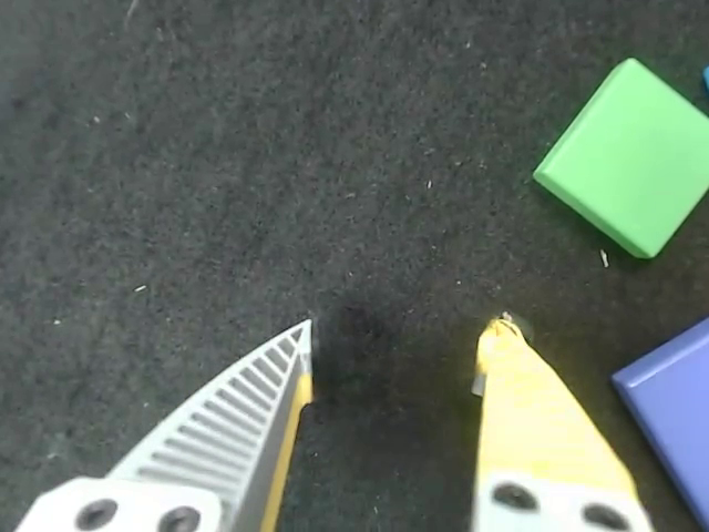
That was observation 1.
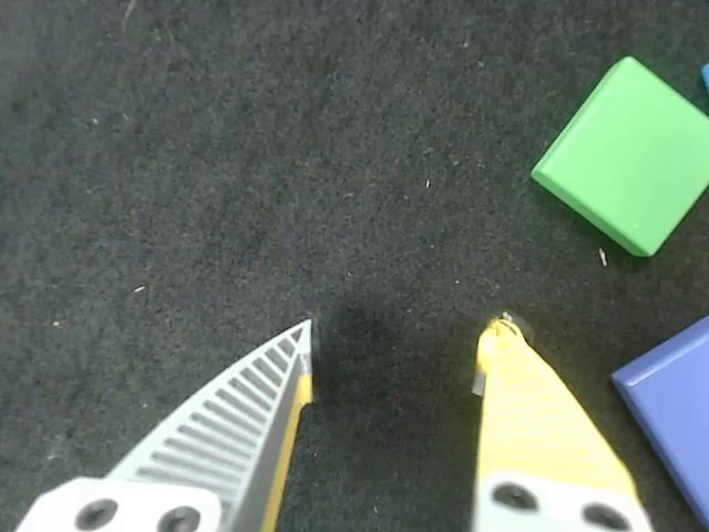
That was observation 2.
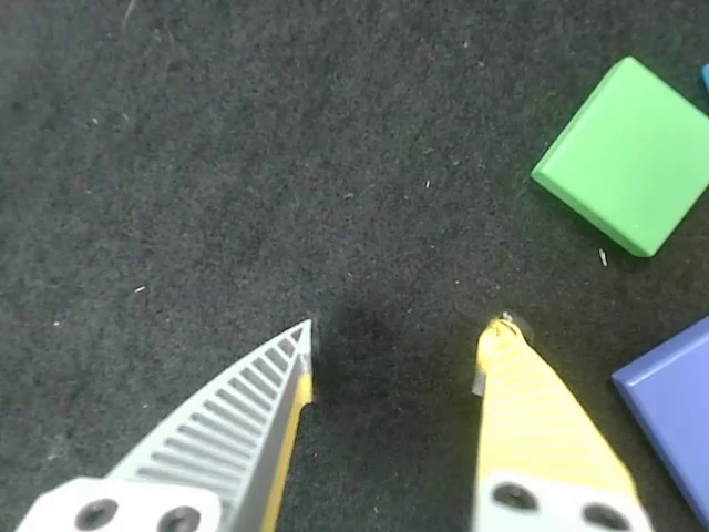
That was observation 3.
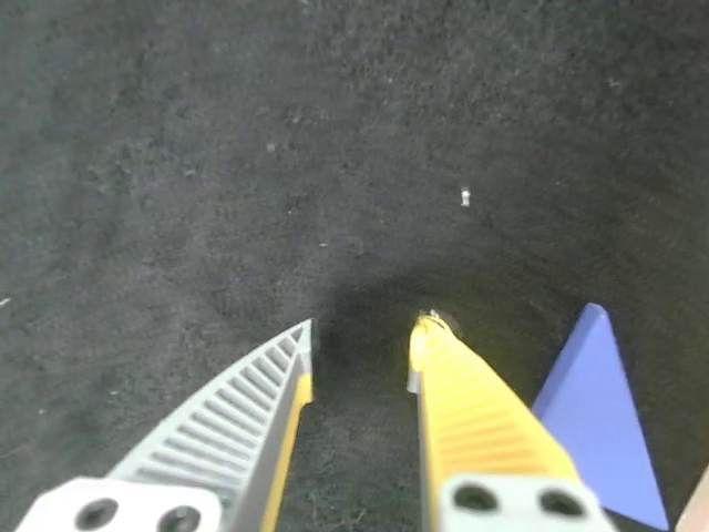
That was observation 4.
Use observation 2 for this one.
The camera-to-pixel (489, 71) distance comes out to 128 millimetres.
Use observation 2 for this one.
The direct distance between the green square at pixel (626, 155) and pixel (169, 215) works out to 114 millimetres.
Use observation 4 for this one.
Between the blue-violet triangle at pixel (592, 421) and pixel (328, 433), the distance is 69 millimetres.
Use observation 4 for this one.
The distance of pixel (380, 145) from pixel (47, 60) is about 79 millimetres.
